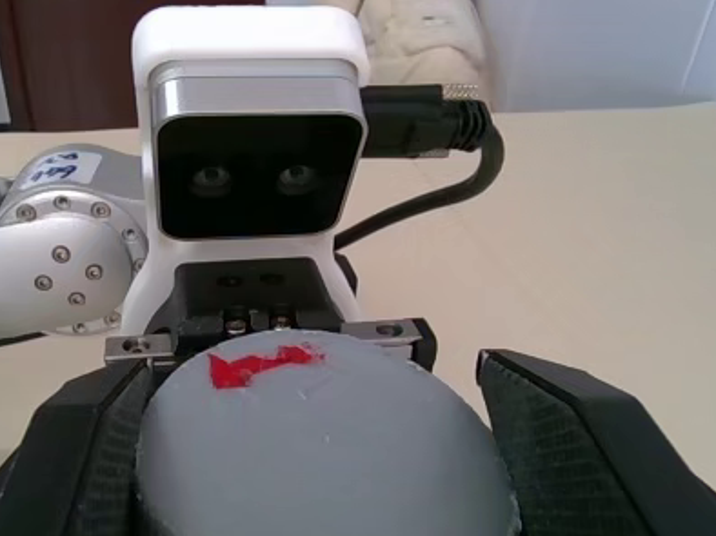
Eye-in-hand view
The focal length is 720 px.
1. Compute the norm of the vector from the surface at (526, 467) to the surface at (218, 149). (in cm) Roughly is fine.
9 cm
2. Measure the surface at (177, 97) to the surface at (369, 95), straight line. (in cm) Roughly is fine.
5 cm
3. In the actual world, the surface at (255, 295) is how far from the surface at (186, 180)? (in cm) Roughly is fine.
3 cm
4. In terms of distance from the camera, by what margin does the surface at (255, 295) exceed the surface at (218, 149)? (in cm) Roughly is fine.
3 cm
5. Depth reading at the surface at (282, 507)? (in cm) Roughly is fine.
8 cm
